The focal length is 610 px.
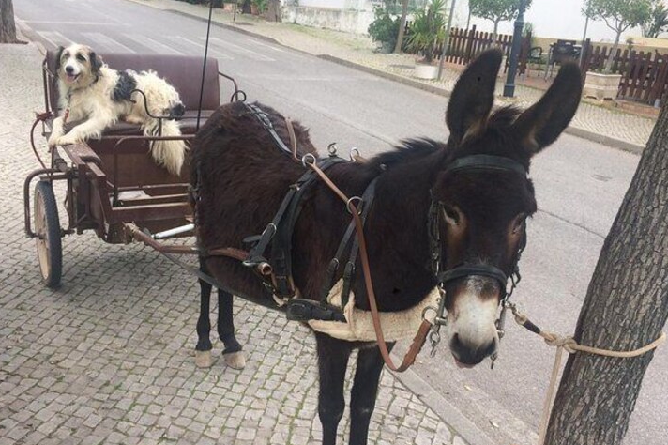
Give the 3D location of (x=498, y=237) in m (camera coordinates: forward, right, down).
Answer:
(1.95, 0.53, 0.05)

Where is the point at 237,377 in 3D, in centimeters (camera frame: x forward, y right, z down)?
(410, -65, 105)

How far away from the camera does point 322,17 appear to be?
100.0 ft

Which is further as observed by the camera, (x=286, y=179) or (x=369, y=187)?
(x=286, y=179)

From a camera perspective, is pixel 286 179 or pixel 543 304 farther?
pixel 543 304

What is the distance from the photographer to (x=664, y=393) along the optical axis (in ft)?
14.3

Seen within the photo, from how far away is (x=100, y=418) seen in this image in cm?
355

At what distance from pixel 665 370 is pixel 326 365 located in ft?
10.3

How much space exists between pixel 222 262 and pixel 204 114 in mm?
2930

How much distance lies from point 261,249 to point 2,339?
8.09 ft

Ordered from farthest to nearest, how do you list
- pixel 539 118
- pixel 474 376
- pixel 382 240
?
pixel 474 376
pixel 382 240
pixel 539 118

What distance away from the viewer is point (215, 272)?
3680mm

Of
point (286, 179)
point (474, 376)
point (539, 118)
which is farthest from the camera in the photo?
point (474, 376)

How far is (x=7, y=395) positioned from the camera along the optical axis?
3.65m

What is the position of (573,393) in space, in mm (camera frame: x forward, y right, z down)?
(2527, 995, 711)

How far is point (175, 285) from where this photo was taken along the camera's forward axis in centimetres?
526

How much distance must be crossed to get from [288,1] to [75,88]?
1181 inches

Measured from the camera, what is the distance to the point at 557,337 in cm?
240

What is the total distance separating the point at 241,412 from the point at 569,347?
2.10 meters

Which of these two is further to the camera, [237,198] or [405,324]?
[237,198]

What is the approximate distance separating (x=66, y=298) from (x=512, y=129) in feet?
13.3

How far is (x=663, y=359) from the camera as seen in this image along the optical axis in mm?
4791

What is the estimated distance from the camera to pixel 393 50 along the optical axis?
2336cm
